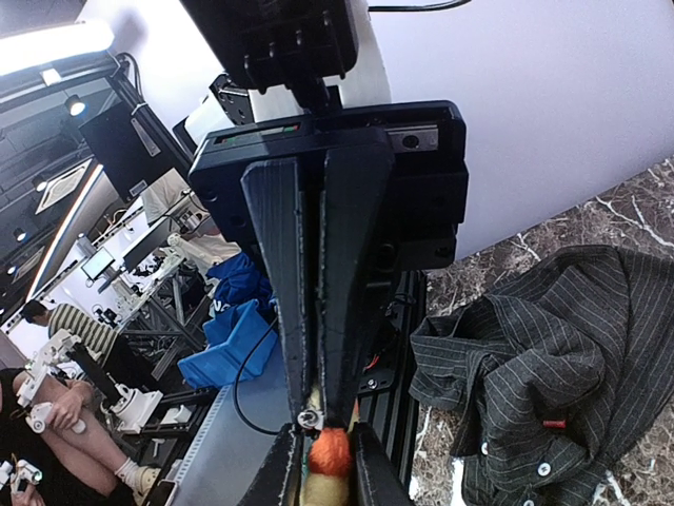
distance camera to pixel x=619, y=154:
0.48 m
camera depth of pixel x=565, y=270:
0.38 m
sensor-to-pixel x=116, y=349 distance:
2.40 m
pixel x=619, y=154 distance from pixel x=213, y=163:
0.68 m
pixel x=213, y=163 distance from lens:
0.12 m
camera-nearest of pixel x=484, y=441 and pixel x=123, y=291:
Pixel x=484, y=441
sensor-to-pixel x=611, y=45 distance:
0.40 m
